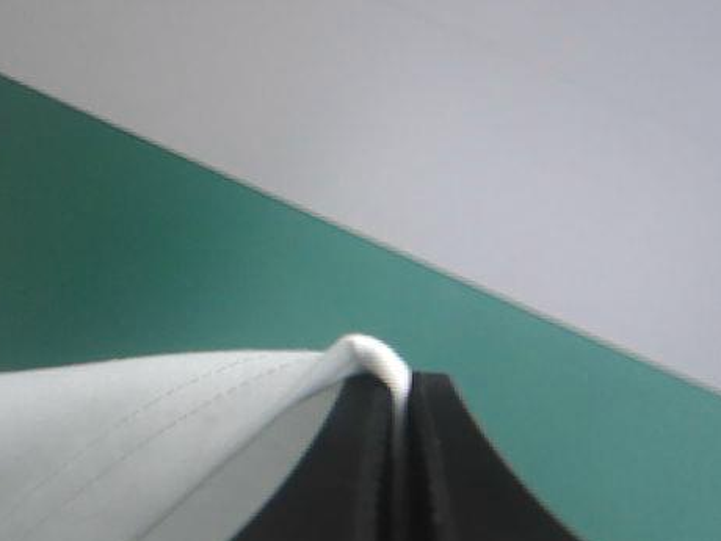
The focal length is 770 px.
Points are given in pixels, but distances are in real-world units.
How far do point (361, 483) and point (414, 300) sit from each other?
55.3 cm

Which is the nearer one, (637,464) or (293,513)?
(293,513)

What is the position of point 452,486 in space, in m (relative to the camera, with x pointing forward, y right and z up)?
(0.086, 0.010, -0.024)

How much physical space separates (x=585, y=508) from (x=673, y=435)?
0.115m

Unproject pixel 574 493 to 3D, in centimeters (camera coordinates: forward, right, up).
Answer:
(56.9, 15.5, -16.1)

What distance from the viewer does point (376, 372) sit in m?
0.118

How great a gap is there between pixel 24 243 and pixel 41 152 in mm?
92

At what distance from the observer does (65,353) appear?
53.3 centimetres

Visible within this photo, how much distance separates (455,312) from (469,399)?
7.9 centimetres

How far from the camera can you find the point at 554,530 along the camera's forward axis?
0.078 m

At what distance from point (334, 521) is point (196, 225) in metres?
0.564

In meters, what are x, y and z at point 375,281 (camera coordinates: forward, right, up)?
(0.640, 0.012, -0.009)

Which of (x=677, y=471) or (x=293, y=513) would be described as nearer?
(x=293, y=513)

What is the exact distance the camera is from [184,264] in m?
0.601

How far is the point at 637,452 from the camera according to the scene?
1.983ft

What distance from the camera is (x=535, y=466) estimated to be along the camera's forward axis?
57.3 cm

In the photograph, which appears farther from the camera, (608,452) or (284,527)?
(608,452)

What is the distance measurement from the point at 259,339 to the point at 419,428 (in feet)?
1.593

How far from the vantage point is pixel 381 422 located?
102 millimetres

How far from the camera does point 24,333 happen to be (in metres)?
0.533

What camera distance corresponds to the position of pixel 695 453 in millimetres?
619
